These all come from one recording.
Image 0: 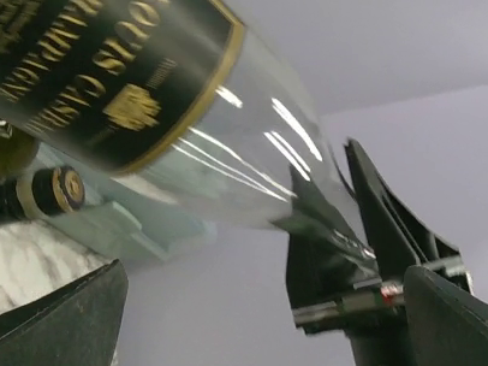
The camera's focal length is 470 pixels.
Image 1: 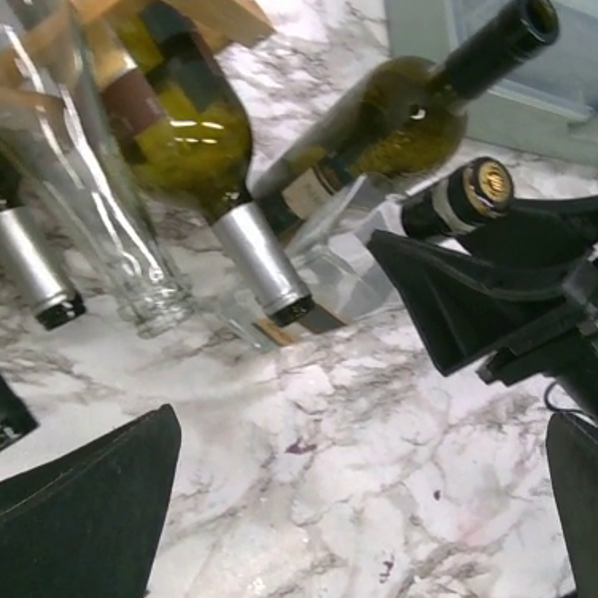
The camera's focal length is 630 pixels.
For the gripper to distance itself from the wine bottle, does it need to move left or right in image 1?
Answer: Left
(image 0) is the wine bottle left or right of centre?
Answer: Left
